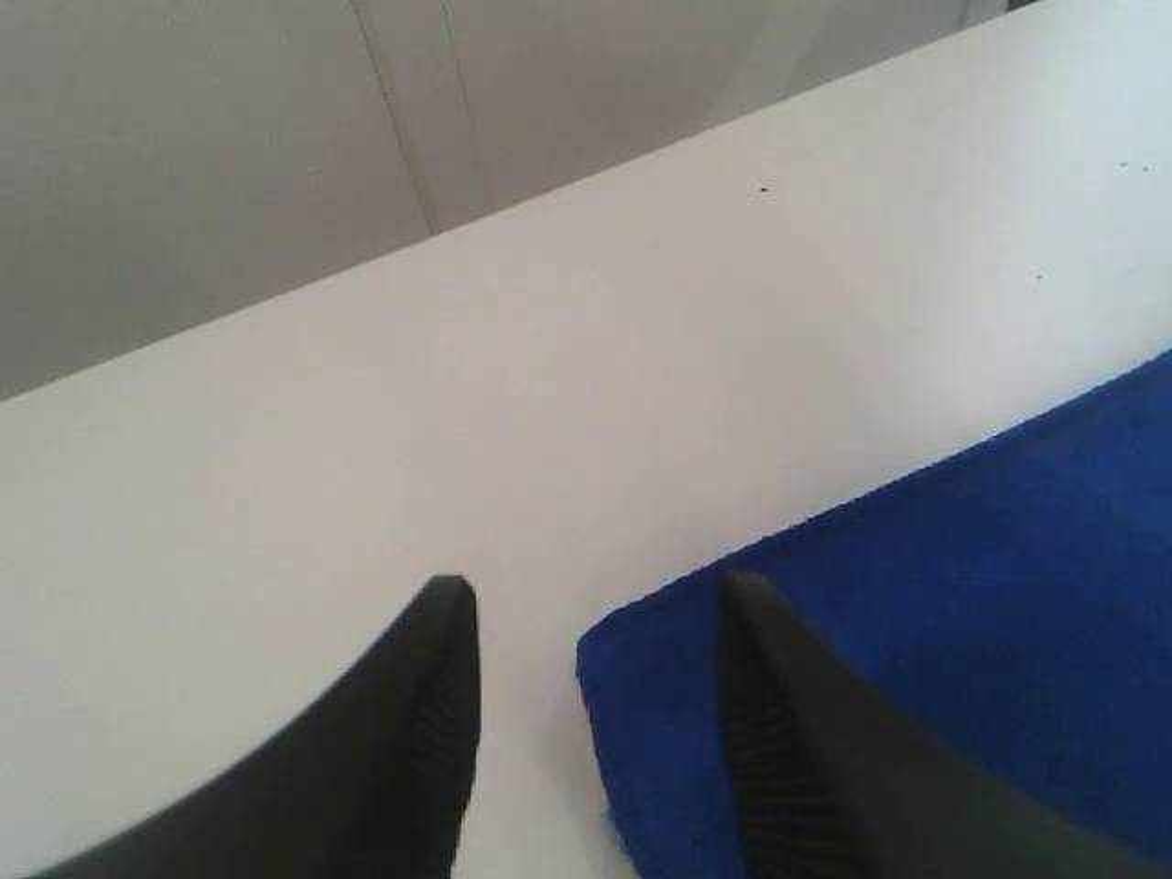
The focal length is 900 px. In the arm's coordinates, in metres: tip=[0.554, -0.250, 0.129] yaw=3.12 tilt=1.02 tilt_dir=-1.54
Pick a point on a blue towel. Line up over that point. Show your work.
Blue towel: at (991, 586)
Going straight down, the gripper lands at: (624, 826)
Error right in the picture ≈ 0.091 m
Error up in the picture ≈ 0.052 m
Picture right, in the arm's axes = (cos(yaw), sin(yaw)) = (cos(3.12), sin(3.12)) = (-1.000, 0.022)
Picture up, in the arm's axes = (-sin(yaw), cos(yaw)) = (-0.022, -1.000)
Move = error right × picture right + error up × picture up = 0.091 × (-1.000, 0.022) + 0.052 × (-0.022, -1.000) = (-0.092, -0.050) m
Goal = tip + move = (0.554, -0.250) + (-0.092, -0.050) = (0.462, -0.300) m
Length of the move = √((-0.092)² + (-0.050)²) = 0.105 m
Lined up already (within 0.02 m)? 0.105 ≥ 0.02, so no
